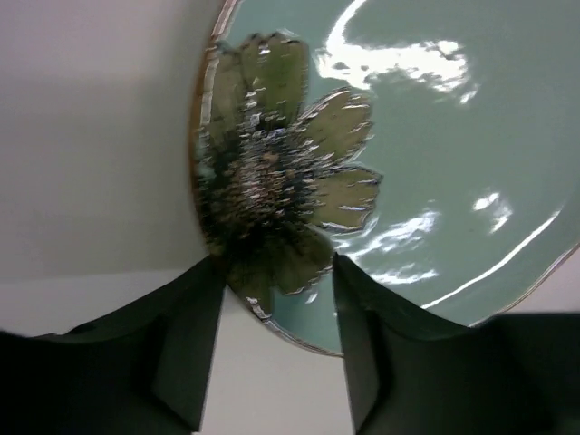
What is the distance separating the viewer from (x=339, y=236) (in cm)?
14.2

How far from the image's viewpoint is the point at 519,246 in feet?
0.621

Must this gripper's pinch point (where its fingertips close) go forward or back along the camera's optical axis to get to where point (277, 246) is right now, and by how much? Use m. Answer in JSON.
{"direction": "back", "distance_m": 0.020}

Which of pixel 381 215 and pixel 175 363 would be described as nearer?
pixel 175 363

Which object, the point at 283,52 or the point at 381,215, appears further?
the point at 381,215

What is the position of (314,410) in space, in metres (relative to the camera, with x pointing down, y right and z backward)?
(0.118, 0.013, -0.216)

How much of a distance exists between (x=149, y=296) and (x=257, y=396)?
12.8cm

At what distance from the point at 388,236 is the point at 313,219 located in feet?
0.141

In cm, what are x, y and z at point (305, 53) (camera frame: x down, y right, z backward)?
(-5.1, 0.4, -11.1)

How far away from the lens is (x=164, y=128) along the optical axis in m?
0.122

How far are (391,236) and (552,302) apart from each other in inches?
6.04

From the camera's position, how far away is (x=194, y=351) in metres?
0.102

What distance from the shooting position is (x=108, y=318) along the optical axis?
8.2cm

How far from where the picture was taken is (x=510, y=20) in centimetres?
12.9

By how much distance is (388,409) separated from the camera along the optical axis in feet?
0.225

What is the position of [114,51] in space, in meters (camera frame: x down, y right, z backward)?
(-0.051, -0.055, -0.108)

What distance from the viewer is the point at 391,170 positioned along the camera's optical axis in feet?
0.464

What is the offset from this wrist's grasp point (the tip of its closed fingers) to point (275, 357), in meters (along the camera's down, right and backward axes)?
(0.055, -0.002, -0.038)

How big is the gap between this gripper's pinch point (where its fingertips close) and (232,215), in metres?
0.039

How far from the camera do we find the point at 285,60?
10.8 centimetres

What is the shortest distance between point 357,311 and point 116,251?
0.320 feet

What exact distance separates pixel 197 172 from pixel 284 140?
0.030 metres

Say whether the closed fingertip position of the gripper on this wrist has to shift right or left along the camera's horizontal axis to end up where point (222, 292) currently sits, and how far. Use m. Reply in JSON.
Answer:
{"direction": "left", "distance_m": 0.022}

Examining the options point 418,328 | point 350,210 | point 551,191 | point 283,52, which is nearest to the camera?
point 418,328

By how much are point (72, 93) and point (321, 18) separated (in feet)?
0.267

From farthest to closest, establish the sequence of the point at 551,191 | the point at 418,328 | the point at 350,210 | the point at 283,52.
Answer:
1. the point at 551,191
2. the point at 350,210
3. the point at 283,52
4. the point at 418,328

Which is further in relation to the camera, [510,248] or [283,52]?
[510,248]
